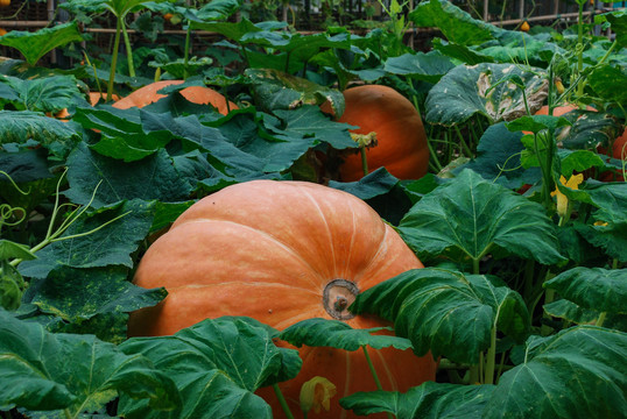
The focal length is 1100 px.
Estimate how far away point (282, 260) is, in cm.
187.4
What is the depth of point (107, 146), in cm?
212.3
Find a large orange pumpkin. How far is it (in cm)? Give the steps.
Pixel: (187, 92)
Edge pixels: (118, 100), (237, 106)
Apparent size = sqrt((237 - 118)**2 + (106 - 100)**2) = 119 px
True size ~ 36.8 cm
Depth = focal length * true size / apparent size = 1100 * 36.8 / 119 = 340.2 cm
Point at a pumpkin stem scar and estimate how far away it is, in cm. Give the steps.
Pixel: (339, 298)
Edge pixels: (337, 319), (342, 279)
Apparent size = sqrt((342 - 337)**2 + (319 - 279)**2) = 40 px
True size ~ 6.8 cm
Depth = focal length * true size / apparent size = 1100 * 6.8 / 40 = 187.0 cm
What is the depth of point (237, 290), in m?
1.839
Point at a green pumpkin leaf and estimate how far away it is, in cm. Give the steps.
Pixel: (220, 349)
Edge pixels: (125, 342), (297, 356)
Apparent size = sqrt((297 - 125)**2 + (356 - 342)**2) = 173 px
True size ~ 24.5 cm
Depth = focal length * true size / apparent size = 1100 * 24.5 / 173 = 155.8 cm
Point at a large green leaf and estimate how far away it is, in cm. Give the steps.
Pixel: (446, 310)
Edge pixels: (356, 300), (528, 321)
Apparent size = sqrt((528 - 356)**2 + (321 - 300)**2) = 173 px
True size ~ 26.6 cm
Depth = focal length * true size / apparent size = 1100 * 26.6 / 173 = 169.1 cm
